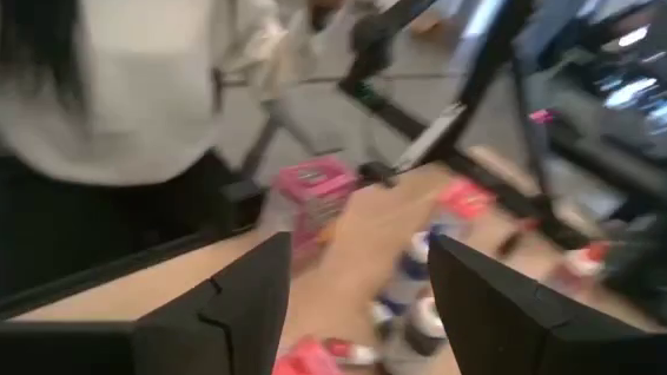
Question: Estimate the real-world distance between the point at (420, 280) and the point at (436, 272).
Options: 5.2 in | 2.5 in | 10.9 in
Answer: 10.9 in

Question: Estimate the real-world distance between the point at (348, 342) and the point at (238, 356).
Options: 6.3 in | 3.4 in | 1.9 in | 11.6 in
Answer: 11.6 in

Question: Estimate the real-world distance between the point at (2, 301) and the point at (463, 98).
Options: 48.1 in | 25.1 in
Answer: 25.1 in

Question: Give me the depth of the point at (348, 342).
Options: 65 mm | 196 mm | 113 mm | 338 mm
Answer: 338 mm

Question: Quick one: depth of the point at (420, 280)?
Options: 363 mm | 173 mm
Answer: 363 mm

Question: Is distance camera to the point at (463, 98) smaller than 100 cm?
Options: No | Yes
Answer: Yes

